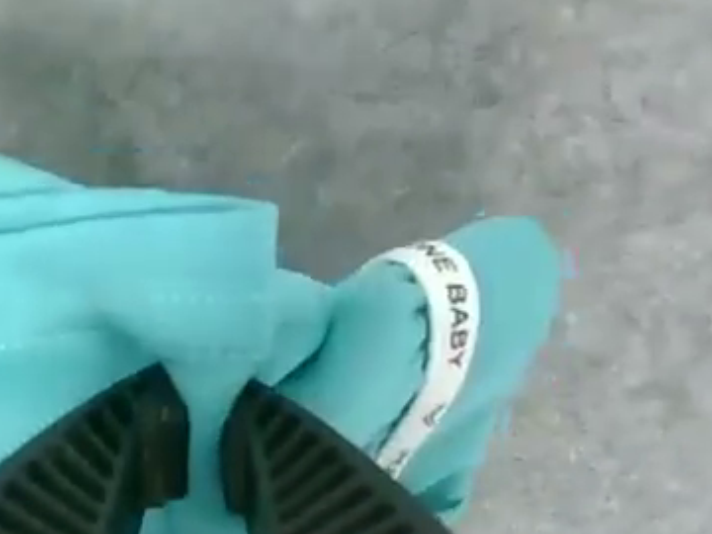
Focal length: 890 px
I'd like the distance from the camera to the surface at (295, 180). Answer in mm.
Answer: 235 mm.
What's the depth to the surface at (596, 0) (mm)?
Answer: 266 mm.
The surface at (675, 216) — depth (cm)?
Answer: 27 cm.
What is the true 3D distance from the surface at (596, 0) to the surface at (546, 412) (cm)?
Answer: 12 cm.
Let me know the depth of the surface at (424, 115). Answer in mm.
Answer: 248 mm.
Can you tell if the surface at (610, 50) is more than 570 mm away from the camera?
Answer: No.
